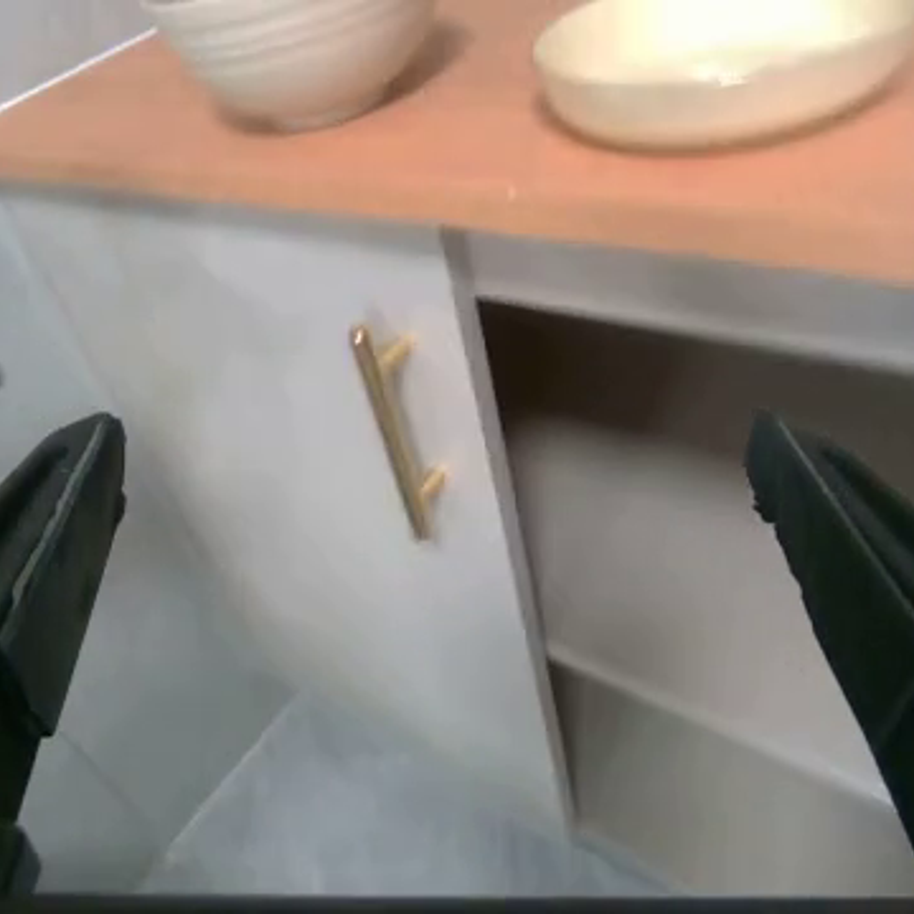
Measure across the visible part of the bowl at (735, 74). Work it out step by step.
Real span ≈ 11.7 cm
Endpoints: (542, 74), (892, 74)
Span in the image = 892 - 542 = 350 px
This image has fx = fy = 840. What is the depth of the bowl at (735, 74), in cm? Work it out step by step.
Depth = focal length * real span / span in the image = 840 * 11.7 / 350 = 28.1 cm
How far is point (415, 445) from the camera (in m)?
0.473
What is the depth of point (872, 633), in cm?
9.0
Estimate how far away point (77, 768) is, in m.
0.858
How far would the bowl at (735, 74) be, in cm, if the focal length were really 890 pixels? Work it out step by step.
Depth = focal length * real span / span in the image = 890 * 11.7 / 350 = 29.8 cm
